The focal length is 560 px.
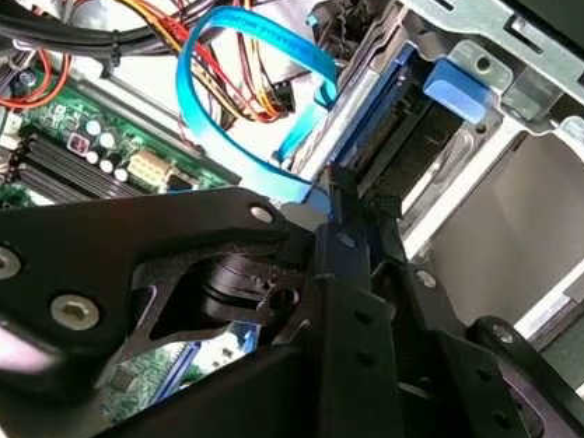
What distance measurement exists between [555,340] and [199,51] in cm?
17.5

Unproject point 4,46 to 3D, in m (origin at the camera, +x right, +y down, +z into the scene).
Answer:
(-0.139, -0.083, 0.276)

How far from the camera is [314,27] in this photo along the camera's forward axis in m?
0.285

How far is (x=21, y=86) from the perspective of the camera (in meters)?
0.314

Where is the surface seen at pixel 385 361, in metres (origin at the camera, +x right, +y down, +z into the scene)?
(0.014, 0.022, 0.083)

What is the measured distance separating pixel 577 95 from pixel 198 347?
0.305 meters

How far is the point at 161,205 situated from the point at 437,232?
25.7cm

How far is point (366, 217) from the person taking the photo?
144 mm

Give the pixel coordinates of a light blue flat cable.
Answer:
(186, 80)

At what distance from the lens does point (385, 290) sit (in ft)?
0.418

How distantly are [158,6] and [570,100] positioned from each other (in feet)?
0.692

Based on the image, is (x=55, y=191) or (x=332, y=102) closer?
(x=332, y=102)

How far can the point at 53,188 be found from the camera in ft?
1.095

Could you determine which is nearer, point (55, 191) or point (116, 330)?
point (116, 330)

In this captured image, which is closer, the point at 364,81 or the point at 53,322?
the point at 53,322

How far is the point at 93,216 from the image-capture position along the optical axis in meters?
0.091

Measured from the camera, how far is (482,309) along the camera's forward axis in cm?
22.4

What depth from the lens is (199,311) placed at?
0.373ft
